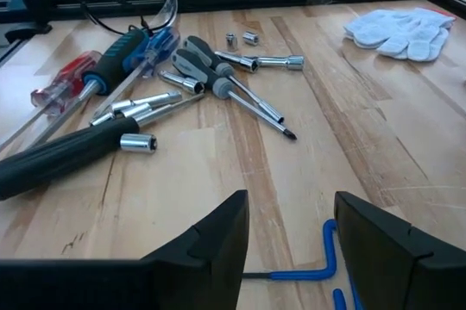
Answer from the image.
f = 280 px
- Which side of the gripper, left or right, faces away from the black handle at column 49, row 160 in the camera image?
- right
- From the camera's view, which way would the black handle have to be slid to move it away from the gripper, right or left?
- left
